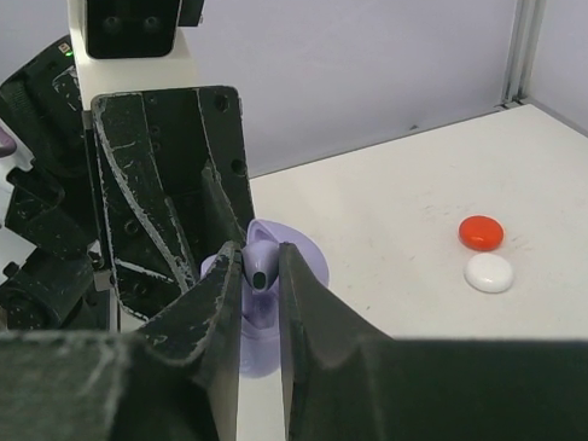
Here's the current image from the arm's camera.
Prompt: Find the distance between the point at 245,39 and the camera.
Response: About 674 mm from the camera.

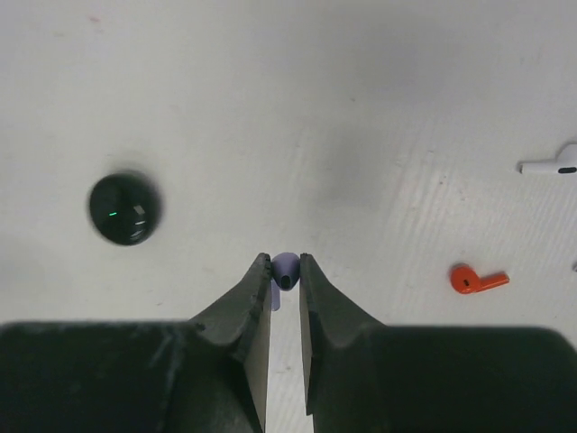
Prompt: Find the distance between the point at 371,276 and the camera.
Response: About 225 mm from the camera.

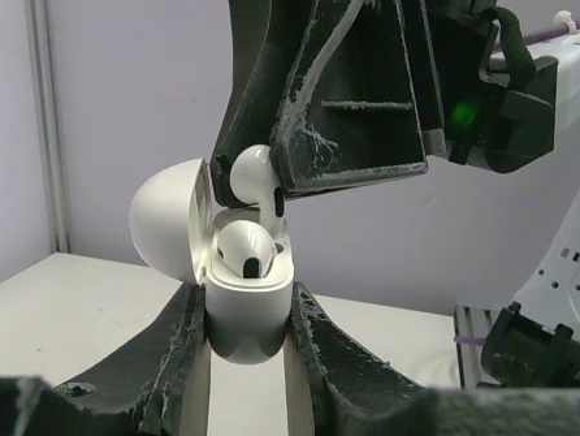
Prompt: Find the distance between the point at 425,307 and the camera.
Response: About 832 mm from the camera.

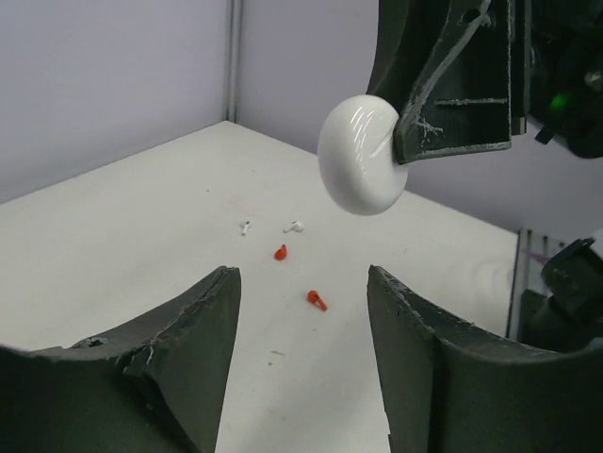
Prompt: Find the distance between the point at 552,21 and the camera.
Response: About 232 mm from the camera.

